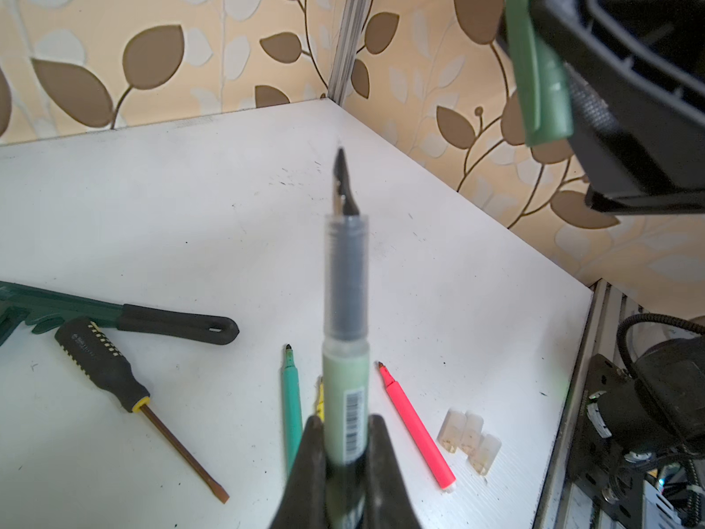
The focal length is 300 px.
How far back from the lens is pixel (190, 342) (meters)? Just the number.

0.286

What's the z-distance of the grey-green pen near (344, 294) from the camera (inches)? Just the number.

2.6

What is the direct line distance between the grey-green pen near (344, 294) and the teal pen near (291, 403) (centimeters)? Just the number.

23.7

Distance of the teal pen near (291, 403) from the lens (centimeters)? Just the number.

26.8

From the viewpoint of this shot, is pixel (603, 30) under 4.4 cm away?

no

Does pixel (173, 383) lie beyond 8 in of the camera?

yes

